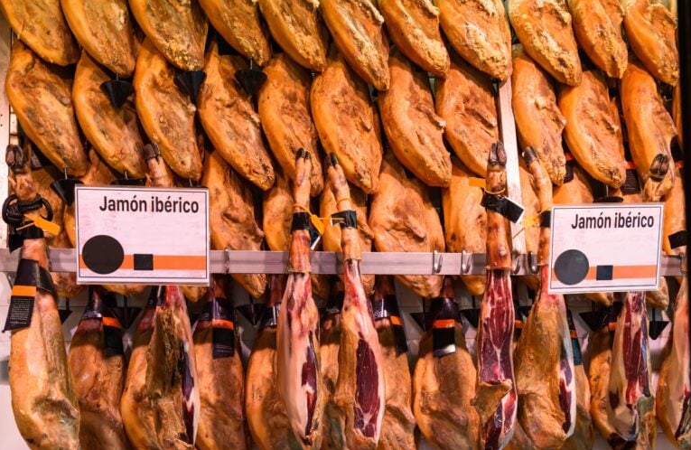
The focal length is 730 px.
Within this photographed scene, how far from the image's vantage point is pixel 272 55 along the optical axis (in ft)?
9.66

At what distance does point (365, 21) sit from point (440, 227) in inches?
34.9

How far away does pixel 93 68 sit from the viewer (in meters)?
2.72

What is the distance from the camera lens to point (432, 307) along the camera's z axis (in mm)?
2990

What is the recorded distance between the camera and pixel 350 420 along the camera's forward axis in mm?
2477

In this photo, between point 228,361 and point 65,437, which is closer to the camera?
point 65,437

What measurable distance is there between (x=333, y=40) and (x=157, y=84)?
0.72 m

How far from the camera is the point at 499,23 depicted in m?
3.06

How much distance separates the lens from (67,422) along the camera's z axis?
2.26 meters

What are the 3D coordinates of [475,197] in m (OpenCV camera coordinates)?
(0.53, -0.11, 2.97)

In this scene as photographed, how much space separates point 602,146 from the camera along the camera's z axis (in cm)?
313

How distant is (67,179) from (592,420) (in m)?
2.32

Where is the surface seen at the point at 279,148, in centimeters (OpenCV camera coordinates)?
(-25, -29, 278)

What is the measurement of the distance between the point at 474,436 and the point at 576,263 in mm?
776

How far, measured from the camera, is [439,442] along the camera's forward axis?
2.81m

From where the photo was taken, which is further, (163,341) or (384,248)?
(384,248)

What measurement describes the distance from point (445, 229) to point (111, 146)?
135 cm

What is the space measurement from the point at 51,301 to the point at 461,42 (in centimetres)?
185

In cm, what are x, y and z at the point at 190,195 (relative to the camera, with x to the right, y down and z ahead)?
(-49, -9, 230)

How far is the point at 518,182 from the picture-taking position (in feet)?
9.77

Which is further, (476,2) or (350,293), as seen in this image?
(476,2)
